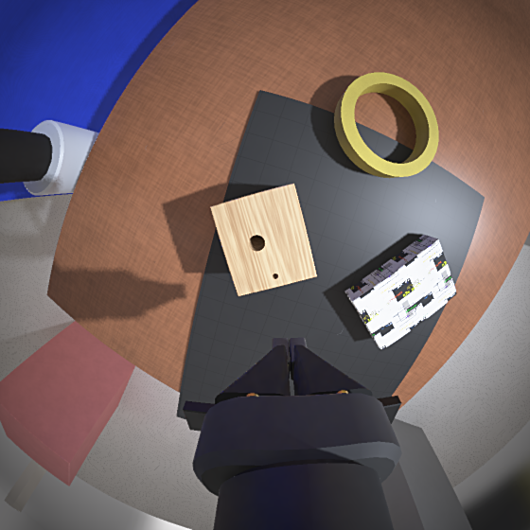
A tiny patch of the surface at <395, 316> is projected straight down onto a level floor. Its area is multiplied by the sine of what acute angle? approx. 90 degrees
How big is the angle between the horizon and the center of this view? approx. 74 degrees
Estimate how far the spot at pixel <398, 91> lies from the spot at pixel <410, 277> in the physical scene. approx. 6.9 inches
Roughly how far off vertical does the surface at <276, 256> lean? approx. 90 degrees
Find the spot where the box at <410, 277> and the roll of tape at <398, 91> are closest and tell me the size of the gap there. approx. 2.5 inches
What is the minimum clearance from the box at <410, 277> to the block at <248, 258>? approx. 2.1 inches
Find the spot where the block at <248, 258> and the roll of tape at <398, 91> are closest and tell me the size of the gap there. approx. 2.4 inches
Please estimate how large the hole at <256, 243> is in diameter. approx. 0.4 inches
